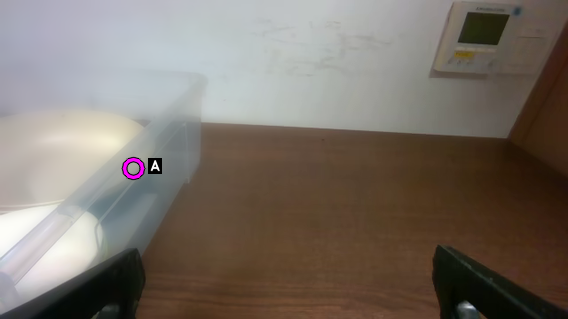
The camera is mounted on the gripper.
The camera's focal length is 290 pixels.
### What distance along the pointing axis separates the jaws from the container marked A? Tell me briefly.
Looks like 141 millimetres.

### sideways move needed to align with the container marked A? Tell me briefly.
Just about 124 millimetres left.

